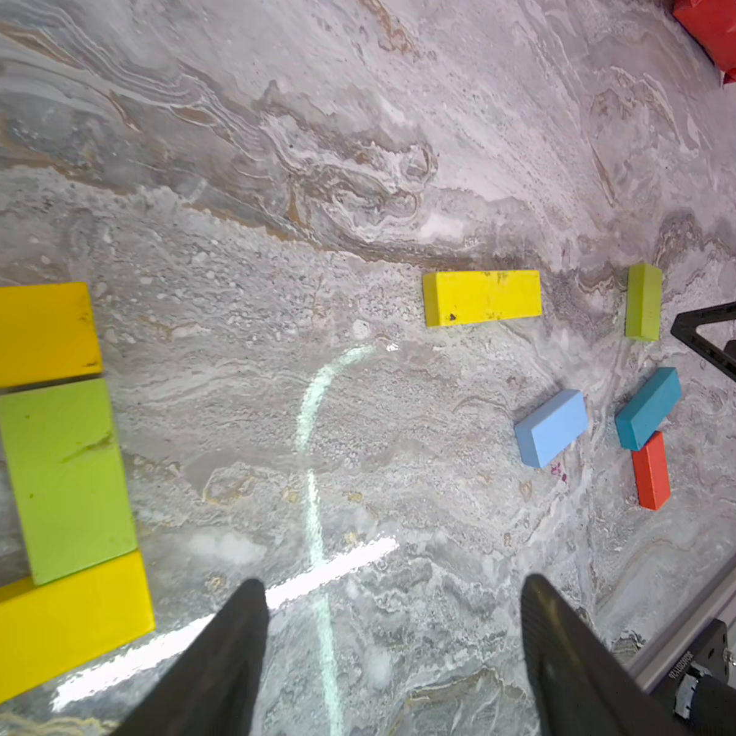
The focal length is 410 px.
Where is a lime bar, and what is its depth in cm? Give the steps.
Position in the image: (65, 479)
Opposite edges: (48, 388), (87, 568)
Size in pixels = √((87 − 48)² + (568 − 388)²) = 184 px
Real size ≈ 6.0 cm
Distance = focal length × real size ÷ size in pixels = 410 × 6.0 ÷ 184 = 13.4 cm
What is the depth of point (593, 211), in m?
0.336
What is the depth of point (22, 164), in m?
0.144
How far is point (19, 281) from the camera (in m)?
0.144
